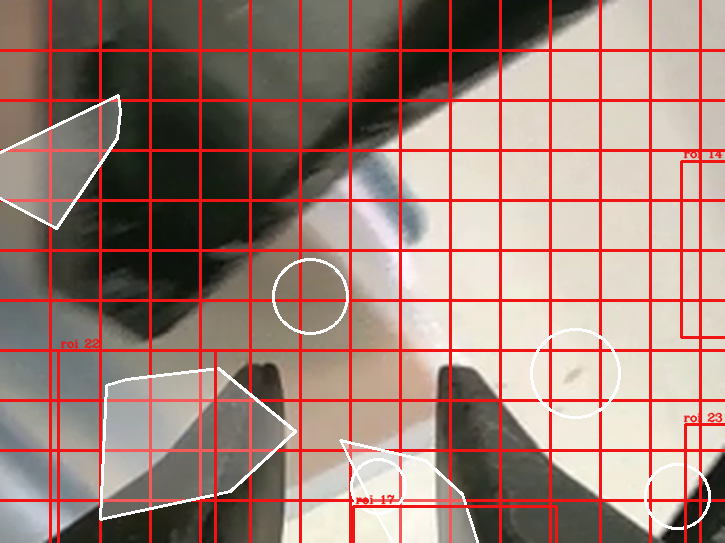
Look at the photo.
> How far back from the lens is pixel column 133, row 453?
That's 0.179 m.
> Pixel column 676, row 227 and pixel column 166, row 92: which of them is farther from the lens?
Pixel column 676, row 227 is farther.
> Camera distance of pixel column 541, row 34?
Roughly 0.100 m.
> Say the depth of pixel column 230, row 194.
Around 0.106 m.
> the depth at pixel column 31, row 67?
It's 0.152 m away.
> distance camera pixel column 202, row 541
Approximately 0.090 m.
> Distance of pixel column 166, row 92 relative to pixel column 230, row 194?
0.013 m or so.
